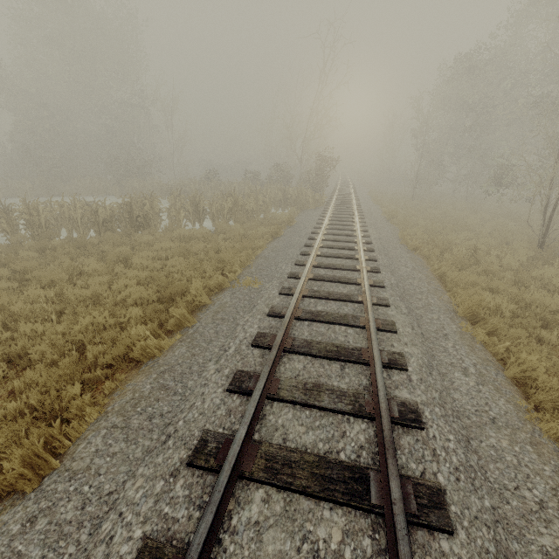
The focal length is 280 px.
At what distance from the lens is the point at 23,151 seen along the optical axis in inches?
1023

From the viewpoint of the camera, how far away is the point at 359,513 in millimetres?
2525

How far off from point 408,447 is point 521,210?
24838mm

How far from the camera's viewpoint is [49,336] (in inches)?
217

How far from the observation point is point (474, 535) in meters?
2.39

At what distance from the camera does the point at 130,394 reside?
401 cm

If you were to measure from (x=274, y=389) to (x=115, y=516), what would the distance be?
78.7 inches

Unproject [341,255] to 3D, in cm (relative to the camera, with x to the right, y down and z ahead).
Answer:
(204, -80, 926)

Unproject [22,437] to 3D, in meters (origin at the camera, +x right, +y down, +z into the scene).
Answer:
(-3.23, 1.98, 3.51)

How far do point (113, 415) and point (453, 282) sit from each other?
896 centimetres

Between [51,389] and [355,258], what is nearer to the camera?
[51,389]

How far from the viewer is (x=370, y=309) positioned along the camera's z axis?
5.53 metres

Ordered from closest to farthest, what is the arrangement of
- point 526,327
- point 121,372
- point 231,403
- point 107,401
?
1. point 231,403
2. point 107,401
3. point 121,372
4. point 526,327

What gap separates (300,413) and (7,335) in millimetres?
5796

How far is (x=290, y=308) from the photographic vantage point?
18.1ft

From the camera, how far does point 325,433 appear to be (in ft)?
10.7

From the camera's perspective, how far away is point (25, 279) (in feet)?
27.4

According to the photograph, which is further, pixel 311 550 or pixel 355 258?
pixel 355 258

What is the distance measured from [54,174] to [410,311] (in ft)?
112

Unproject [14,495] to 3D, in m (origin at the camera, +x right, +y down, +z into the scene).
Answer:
(-2.82, 2.30, 2.97)

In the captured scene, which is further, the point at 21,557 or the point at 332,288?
the point at 332,288

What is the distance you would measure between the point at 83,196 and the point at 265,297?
1156 inches

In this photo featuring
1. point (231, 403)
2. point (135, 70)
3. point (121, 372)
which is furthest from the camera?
point (135, 70)
